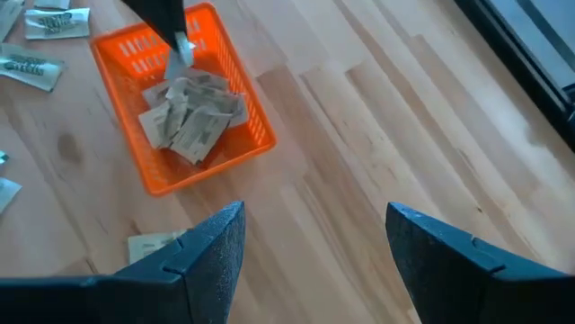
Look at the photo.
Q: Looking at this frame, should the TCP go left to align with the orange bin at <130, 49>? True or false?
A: True
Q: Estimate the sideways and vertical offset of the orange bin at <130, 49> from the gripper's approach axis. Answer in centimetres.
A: Left by 16.2 centimetres, up by 5.9 centimetres
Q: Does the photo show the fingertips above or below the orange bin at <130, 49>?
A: Below
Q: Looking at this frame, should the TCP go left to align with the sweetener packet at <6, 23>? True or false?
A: True
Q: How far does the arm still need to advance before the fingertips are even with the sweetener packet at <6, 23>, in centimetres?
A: 23.4 centimetres
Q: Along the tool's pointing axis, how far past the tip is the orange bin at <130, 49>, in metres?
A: 0.196 metres
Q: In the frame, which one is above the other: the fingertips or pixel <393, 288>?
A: The fingertips
